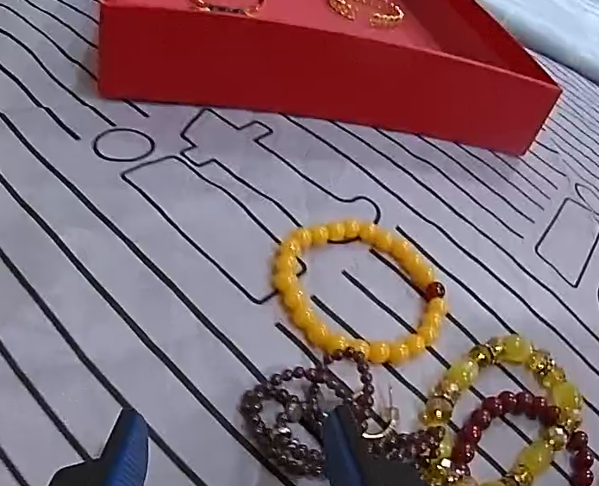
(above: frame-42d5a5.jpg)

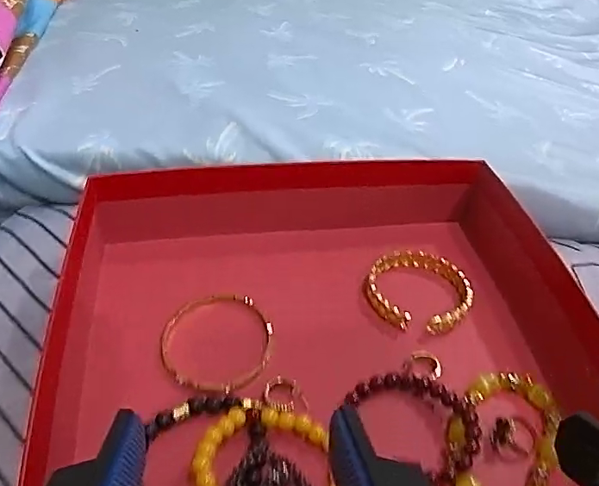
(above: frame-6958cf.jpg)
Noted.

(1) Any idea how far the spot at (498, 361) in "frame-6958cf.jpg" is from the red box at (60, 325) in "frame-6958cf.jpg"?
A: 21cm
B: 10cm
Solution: A
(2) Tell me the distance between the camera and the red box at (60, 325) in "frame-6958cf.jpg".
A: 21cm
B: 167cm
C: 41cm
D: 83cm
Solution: A
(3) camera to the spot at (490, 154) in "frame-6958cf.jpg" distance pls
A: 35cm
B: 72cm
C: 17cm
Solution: A
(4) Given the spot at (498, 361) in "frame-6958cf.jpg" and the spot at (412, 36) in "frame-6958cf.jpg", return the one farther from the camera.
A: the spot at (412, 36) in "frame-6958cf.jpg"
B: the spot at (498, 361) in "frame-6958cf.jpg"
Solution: A
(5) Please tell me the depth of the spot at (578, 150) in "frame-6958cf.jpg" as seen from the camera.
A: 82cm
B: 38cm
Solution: B
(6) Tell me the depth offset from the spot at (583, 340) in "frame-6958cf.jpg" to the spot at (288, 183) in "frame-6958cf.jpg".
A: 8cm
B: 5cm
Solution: A
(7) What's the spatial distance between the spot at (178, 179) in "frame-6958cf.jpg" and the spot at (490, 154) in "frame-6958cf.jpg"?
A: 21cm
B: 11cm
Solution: A
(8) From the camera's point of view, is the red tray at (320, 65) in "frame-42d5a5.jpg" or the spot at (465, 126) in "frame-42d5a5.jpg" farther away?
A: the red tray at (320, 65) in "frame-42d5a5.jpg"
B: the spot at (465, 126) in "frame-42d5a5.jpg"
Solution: B
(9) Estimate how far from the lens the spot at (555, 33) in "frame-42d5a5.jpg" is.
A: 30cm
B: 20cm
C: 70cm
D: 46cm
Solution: D
